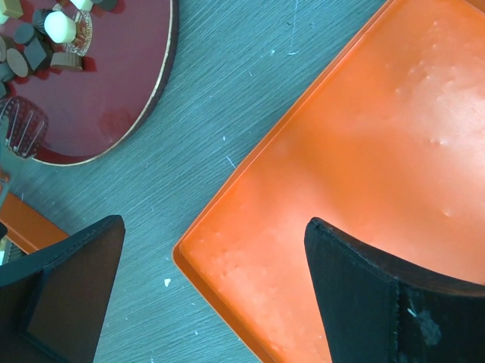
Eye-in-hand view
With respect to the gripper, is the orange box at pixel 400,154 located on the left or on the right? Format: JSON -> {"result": "right"}
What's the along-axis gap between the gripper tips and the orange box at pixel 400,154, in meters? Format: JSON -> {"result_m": 0.100}
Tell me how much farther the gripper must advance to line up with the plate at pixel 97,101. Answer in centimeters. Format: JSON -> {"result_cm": 22.4}
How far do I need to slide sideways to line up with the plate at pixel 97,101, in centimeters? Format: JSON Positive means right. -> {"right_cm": -13.0}
